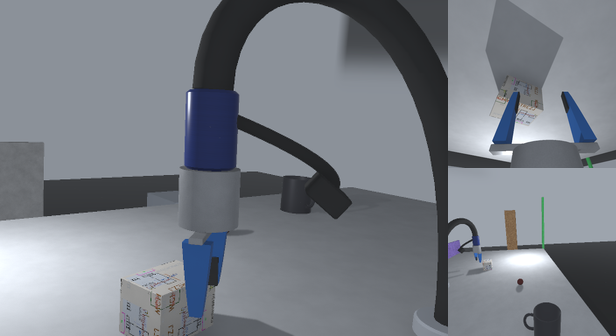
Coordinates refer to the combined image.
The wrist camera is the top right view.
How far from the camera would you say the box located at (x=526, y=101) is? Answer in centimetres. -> 18.0 centimetres
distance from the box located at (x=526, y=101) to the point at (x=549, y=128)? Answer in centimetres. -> 24.1 centimetres
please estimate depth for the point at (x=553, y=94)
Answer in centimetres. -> 24.5 centimetres
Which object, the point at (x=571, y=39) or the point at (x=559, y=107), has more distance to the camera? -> the point at (x=559, y=107)
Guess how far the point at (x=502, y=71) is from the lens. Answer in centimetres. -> 20.8 centimetres
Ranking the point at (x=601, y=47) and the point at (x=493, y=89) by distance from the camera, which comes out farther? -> the point at (x=493, y=89)
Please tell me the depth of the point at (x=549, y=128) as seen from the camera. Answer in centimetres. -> 35.8 centimetres
